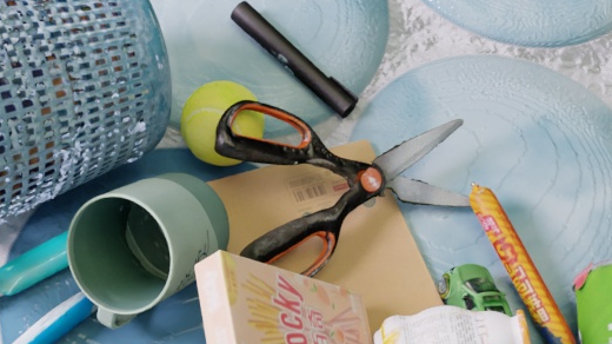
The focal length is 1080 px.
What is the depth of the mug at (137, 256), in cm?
77.3
